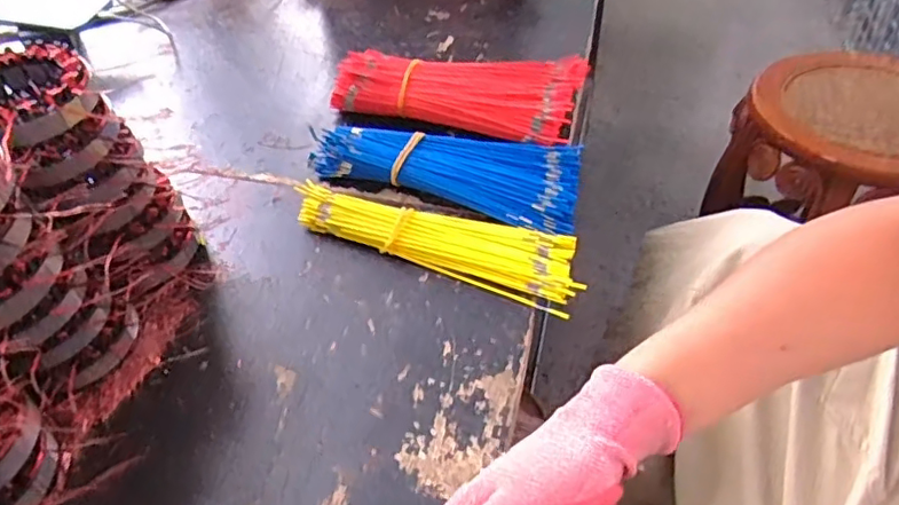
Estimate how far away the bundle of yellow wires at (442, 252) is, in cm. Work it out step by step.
Endpoints: (295, 185), (585, 286)
True span ≈ 25.7 cm
Apparent span = √((585 - 295)² + (286 - 185)²) = 307 px
Focal length ≈ 650 px
Distance = focal length · true span / apparent span = 650 · 25.7 / 307 = 54.4 cm
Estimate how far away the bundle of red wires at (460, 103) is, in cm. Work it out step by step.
Endpoints: (331, 93), (577, 102)
True span ≈ 25.5 cm
Apparent span = √((577 - 331)² + (102 - 93)²) = 246 px
Distance = focal length · true span / apparent span = 650 · 25.5 / 246 = 67.4 cm
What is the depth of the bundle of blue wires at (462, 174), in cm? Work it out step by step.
Endpoints: (309, 163), (578, 191)
True span ≈ 24.9 cm
Apparent span = √((578 - 309)² + (191 - 163)²) = 270 px
Distance = focal length · true span / apparent span = 650 · 24.9 / 270 = 59.9 cm
